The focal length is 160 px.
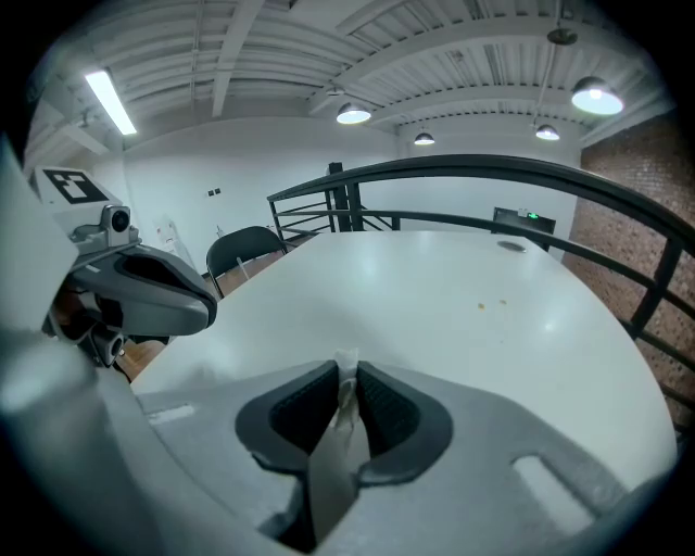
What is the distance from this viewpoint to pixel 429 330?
13.9 centimetres

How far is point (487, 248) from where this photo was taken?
0.268 m

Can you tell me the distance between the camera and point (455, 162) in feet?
1.338

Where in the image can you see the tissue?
[344,373]

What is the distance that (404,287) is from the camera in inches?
8.00

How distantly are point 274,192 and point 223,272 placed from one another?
9.261 feet

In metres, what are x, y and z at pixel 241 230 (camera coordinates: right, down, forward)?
(-0.618, -0.316, 0.842)

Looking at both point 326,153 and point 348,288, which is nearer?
point 348,288

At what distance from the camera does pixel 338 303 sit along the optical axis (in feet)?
0.635

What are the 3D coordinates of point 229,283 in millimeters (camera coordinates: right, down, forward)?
(-1932, -14, 2375)

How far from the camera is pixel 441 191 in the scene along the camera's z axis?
13.745ft

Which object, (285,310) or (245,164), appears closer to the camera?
(285,310)

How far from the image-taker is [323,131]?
285.9 centimetres

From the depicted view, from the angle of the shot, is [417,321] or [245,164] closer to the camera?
[417,321]

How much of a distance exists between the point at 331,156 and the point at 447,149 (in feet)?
10.872

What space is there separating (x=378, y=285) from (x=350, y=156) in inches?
180.79

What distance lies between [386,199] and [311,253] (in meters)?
5.321

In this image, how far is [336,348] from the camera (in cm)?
14.0
